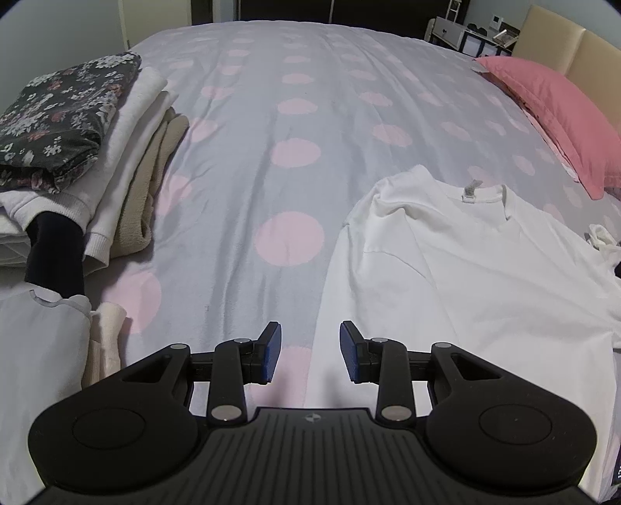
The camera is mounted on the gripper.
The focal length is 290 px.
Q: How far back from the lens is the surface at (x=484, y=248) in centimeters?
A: 32.1
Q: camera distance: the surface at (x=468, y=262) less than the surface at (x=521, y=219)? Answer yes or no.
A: Yes.
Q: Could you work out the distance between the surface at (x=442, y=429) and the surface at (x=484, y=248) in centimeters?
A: 33.2
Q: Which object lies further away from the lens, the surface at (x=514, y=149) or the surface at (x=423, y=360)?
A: surface at (x=514, y=149)
